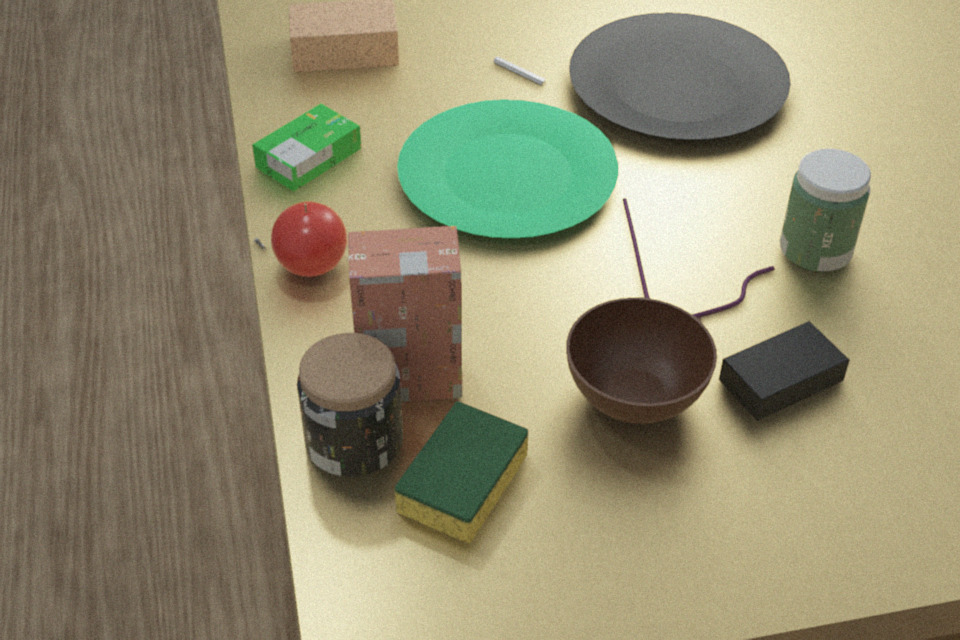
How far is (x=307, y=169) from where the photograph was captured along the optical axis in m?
1.472

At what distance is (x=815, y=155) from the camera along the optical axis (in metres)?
1.348

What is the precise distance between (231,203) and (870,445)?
1.721m

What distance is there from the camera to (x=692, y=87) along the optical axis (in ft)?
5.286

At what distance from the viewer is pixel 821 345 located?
1.267m

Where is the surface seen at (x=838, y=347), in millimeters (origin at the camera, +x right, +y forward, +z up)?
(352, 1308, -27)

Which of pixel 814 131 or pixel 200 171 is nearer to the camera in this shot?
pixel 814 131

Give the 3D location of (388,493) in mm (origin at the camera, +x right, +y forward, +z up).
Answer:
(-81, 1178, -153)

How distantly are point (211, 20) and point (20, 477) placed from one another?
1.372 metres

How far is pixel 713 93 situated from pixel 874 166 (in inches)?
8.42

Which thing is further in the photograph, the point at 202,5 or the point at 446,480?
the point at 202,5

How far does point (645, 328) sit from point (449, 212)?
27.2 cm

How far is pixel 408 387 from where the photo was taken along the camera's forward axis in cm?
124.1

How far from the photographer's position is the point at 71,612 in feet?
6.550

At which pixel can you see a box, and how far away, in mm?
(783, 370), 1244 mm

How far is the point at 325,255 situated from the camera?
1.336m

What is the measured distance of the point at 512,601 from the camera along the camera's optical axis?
110.0 centimetres
